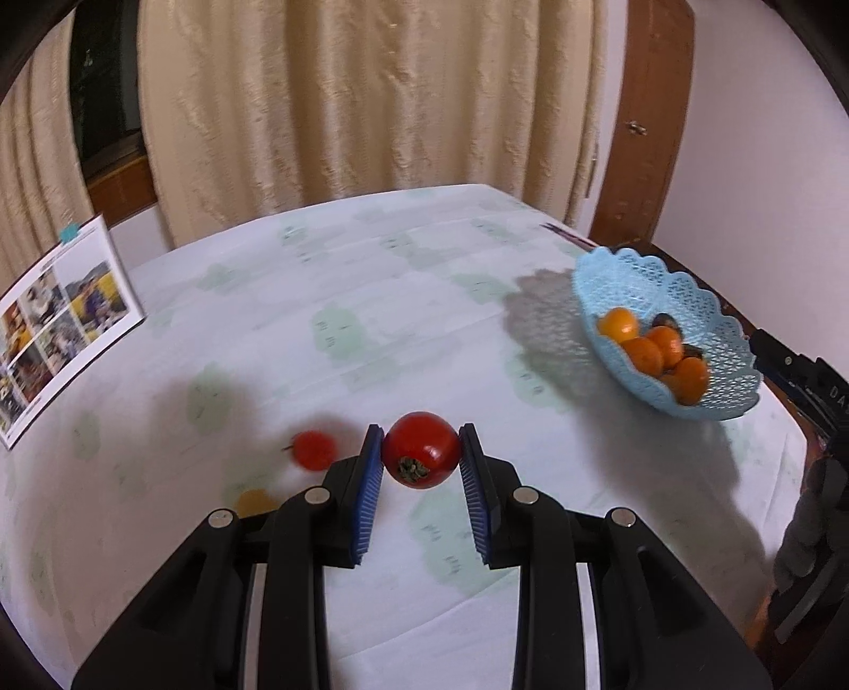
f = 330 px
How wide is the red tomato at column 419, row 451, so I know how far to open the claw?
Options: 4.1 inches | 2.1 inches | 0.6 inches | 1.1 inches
1.1 inches
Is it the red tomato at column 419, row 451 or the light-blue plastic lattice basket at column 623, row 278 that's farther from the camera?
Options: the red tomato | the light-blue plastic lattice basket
the light-blue plastic lattice basket
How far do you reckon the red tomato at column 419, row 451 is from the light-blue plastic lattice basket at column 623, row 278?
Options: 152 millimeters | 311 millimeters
311 millimeters
